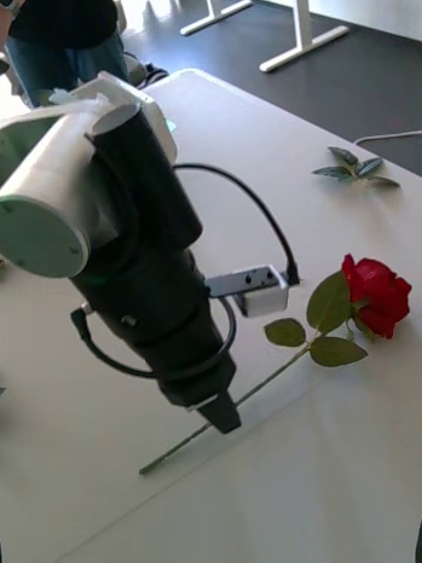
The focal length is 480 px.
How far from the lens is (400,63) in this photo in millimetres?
2376

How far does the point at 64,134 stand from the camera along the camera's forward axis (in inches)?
11.63

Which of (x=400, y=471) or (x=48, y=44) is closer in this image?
(x=400, y=471)

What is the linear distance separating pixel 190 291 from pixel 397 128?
77.44 inches

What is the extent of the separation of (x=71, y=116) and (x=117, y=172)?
0.196ft

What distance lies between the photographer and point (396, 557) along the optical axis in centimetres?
38.2

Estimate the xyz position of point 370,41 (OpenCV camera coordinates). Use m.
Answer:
(0.877, -1.322, 2.617)

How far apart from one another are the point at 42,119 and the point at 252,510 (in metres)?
0.37

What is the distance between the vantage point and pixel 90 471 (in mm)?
494

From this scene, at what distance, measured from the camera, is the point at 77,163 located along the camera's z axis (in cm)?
28.2

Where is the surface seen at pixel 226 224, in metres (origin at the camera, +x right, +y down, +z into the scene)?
(0.023, -0.086, 0.715)

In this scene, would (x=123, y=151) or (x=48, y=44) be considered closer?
(x=123, y=151)

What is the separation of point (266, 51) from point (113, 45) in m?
1.87

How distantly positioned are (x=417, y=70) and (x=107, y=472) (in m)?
2.44

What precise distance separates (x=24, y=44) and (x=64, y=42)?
0.11m

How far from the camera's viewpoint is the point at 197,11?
12.101ft

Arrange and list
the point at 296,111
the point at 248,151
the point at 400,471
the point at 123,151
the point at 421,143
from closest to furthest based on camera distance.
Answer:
the point at 123,151 < the point at 400,471 < the point at 248,151 < the point at 421,143 < the point at 296,111

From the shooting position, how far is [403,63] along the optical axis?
7.773 feet

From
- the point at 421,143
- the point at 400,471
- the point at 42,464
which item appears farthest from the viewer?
the point at 421,143

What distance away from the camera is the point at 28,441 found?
0.54 m

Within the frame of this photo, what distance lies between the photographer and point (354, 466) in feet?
1.43

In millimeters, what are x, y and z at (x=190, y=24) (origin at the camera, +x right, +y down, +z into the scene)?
(-152, -1890, 3465)

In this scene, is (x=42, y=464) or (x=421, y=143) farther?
(x=421, y=143)
